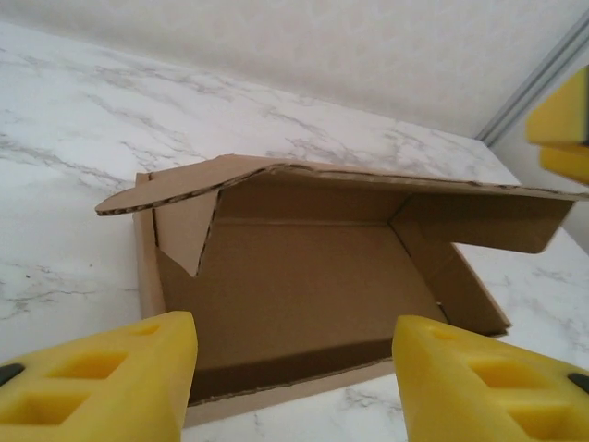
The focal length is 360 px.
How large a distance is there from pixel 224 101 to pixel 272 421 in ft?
1.236

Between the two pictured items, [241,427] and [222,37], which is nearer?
[241,427]

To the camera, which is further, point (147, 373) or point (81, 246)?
point (81, 246)

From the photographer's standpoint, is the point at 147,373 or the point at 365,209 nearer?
the point at 147,373

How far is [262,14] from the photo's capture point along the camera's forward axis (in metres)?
0.493

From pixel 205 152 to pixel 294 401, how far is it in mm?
256

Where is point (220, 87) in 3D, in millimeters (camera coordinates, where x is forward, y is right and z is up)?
(487, -100, 181)

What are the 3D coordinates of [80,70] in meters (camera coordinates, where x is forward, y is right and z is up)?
(0.391, -0.234, 0.165)

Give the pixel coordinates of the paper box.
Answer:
(302,276)

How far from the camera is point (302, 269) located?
31.4 centimetres

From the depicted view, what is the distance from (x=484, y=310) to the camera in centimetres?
31.9

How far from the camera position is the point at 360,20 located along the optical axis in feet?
1.766

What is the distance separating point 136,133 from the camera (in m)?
0.358

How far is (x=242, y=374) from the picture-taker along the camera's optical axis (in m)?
0.235

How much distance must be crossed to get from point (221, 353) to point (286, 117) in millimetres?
352

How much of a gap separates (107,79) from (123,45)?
10.8 centimetres

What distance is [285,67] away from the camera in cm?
56.5

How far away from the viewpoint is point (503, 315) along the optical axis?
1.014 feet
